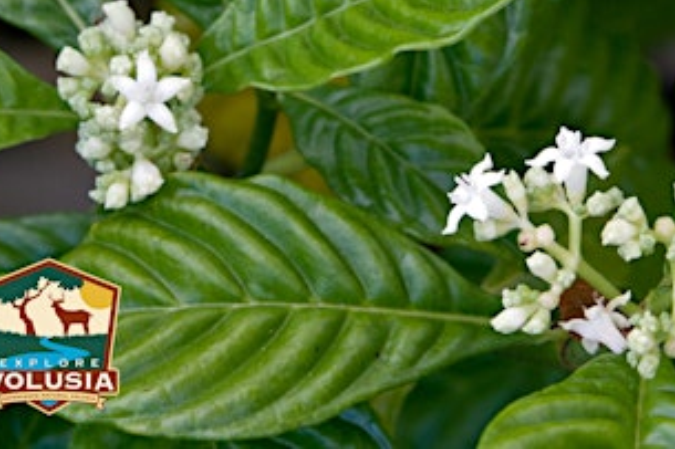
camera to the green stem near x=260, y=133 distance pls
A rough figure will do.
0.41 m
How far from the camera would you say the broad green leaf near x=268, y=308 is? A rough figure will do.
0.37 m
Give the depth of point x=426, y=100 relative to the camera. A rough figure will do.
0.42 m
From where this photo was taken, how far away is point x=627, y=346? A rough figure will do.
0.35 m
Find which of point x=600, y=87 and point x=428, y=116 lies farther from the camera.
point x=600, y=87
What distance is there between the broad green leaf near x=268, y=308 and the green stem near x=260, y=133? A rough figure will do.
0.06 m
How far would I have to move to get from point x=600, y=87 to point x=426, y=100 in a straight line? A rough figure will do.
0.09 m
